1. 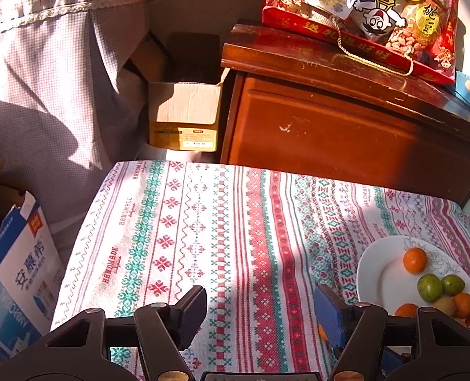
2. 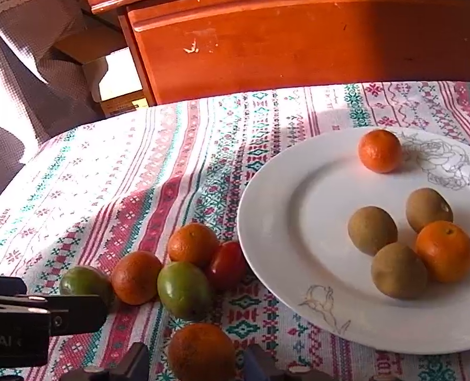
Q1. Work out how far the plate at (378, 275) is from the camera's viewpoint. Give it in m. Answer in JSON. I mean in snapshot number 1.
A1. {"value_m": 0.293}

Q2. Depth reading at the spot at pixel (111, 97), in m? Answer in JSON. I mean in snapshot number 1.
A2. {"value_m": 0.445}

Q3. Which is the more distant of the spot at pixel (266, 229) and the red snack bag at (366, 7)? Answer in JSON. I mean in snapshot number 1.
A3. {"value": "red snack bag at (366, 7)"}

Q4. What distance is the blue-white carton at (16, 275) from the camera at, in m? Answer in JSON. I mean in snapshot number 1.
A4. {"value_m": 0.369}

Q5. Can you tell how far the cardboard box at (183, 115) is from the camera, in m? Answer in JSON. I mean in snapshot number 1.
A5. {"value_m": 0.508}

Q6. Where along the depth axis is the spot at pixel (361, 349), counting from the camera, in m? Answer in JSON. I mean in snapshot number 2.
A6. {"value_m": 0.164}

